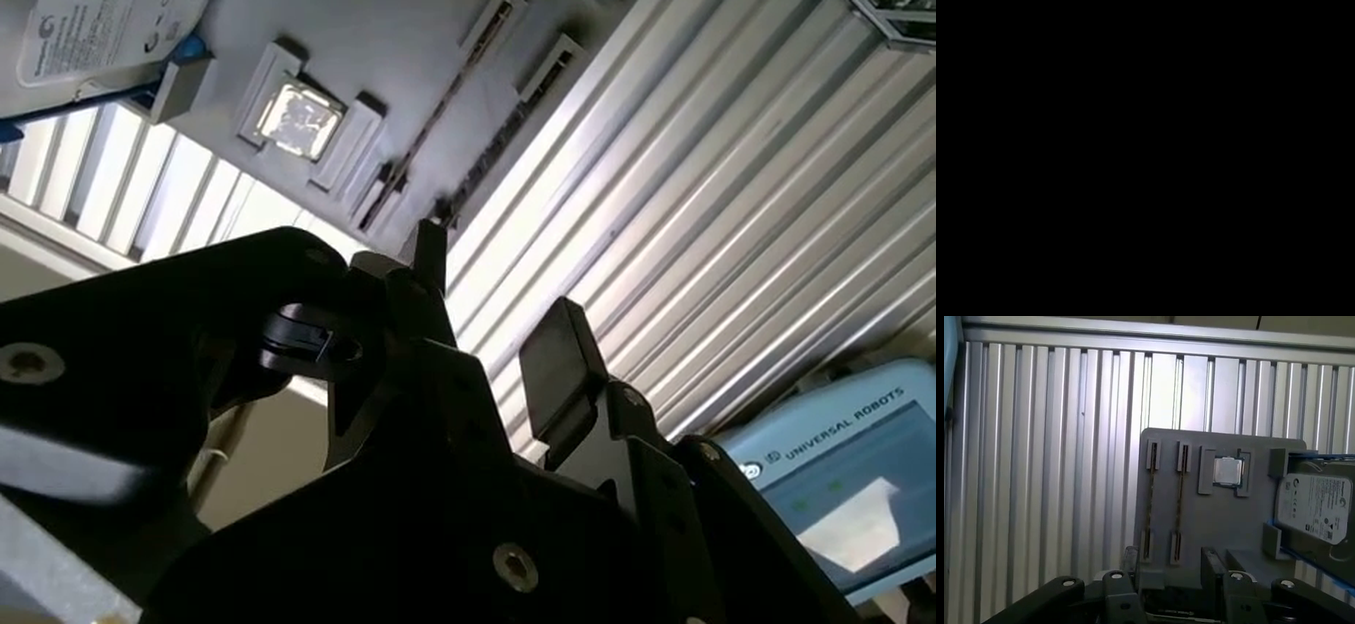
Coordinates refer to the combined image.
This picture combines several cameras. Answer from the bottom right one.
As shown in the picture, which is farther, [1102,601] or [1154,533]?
[1154,533]

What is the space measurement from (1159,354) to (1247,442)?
15.3cm

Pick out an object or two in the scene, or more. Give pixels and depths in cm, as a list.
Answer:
- gray holder [1206, 523]: 34.4 cm
- ribbed metal table [1051, 473]: 34.5 cm
- square silver chip [1229, 471]: 33.4 cm
- ram [1148, 501]: 34.2 cm
- silver hard drive [1319, 504]: 26.0 cm

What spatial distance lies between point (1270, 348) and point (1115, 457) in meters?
0.238

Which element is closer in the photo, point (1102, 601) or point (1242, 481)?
point (1102, 601)

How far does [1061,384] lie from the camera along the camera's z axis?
0.342m

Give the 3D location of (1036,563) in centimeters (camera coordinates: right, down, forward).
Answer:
(-14.2, 11.8, 34.8)

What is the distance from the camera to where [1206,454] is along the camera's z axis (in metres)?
0.335

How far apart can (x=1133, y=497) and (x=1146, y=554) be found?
0.071m

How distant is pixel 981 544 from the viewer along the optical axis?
34.9 centimetres

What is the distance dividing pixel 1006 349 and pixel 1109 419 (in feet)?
0.498

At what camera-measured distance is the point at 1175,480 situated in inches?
13.43

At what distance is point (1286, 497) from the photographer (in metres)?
0.316

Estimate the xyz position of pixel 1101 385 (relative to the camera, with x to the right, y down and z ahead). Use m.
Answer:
(-0.059, -0.104, 0.343)

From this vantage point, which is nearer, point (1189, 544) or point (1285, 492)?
point (1285, 492)

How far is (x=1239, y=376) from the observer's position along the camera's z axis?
0.346 m

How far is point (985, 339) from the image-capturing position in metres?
0.338

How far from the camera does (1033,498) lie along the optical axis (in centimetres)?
34.5
